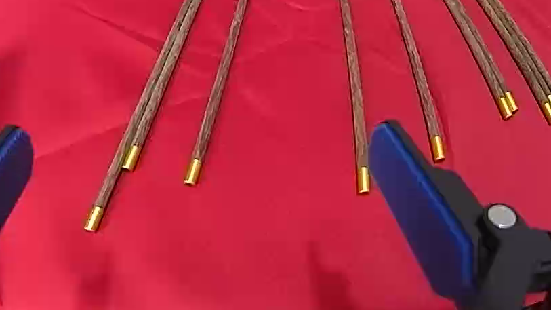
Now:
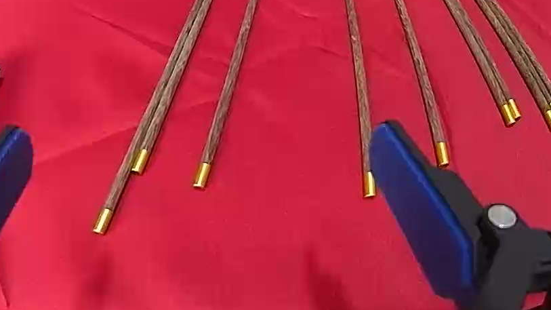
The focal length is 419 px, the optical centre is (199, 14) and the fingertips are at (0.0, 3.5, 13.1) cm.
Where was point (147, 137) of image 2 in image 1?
[138, 133]
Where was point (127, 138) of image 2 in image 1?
[118, 135]
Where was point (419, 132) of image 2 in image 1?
[417, 131]
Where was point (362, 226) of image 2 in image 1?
[358, 222]
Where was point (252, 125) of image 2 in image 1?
[244, 121]
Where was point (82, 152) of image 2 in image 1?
[74, 149]
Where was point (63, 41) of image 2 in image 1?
[55, 38]
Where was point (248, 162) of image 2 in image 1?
[240, 158]
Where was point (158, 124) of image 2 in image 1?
[149, 120]
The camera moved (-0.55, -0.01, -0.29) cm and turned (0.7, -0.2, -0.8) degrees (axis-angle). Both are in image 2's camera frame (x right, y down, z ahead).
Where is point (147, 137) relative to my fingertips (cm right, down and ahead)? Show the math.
Match in image 1: (138, 133)
Lens distortion: small
Corrected for the turn = (138, 133) rotated by (-0.7, 0.2, 0.8) degrees = (138, 138)
Parallax in x = 138 - 147 = -9 px, too small to triangulate
Depth: about 25.6 cm
Right of the camera: about -3.3 cm
Down from the camera: about 7.8 cm
From the fingertips = (right, down, depth) - fingertips = (-3.3, 7.8, 25.6) - (0.0, 3.5, 13.1) = (-3.3, 4.3, 12.5) cm
Would the fingertips close on that exact spot? no
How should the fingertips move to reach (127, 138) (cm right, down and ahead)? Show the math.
Match in image 1: (118, 135)
Lens distortion: small
Corrected for the turn = (118, 135) rotated by (-0.7, 0.2, 0.8) degrees = (118, 139)
Parallax in x = 118 - 127 = -9 px, too small to triangulate
Depth: about 26.1 cm
Right of the camera: about -4.7 cm
Down from the camera: about 8.1 cm
From the fingertips = (right, down, depth) - fingertips = (-4.7, 8.1, 26.1) - (0.0, 3.5, 13.1) = (-4.7, 4.6, 13.0) cm
Would the fingertips close on that exact spot? no
